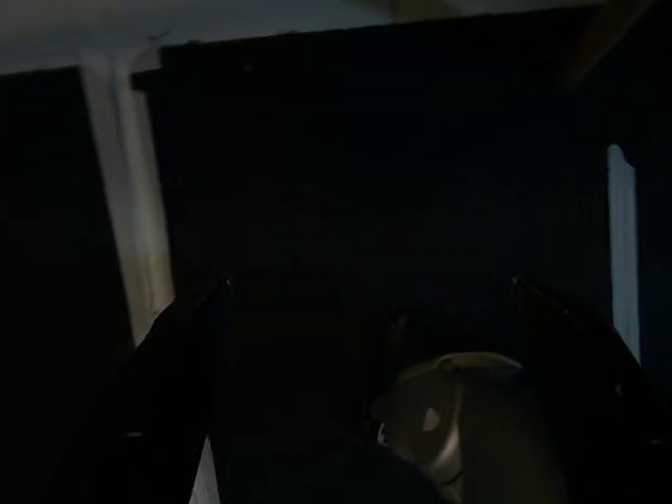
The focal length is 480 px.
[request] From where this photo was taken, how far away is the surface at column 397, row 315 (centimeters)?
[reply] That's 53.7 centimeters.
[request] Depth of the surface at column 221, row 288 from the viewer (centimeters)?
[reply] It's roughly 10.0 centimeters from the lens.
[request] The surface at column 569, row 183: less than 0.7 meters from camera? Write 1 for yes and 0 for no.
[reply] 1
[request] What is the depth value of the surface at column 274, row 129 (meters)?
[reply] 0.527 meters or so.
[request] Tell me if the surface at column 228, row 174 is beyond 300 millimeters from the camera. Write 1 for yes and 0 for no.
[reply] 1
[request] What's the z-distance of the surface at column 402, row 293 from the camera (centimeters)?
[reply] 54.2 centimeters from the camera.
